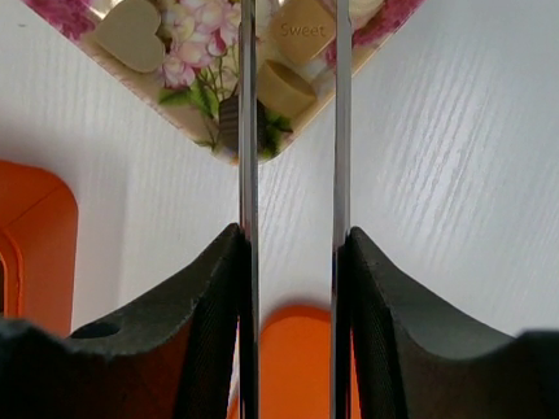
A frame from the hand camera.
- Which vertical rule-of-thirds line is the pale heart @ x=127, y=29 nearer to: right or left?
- left
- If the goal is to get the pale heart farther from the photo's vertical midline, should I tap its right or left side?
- right
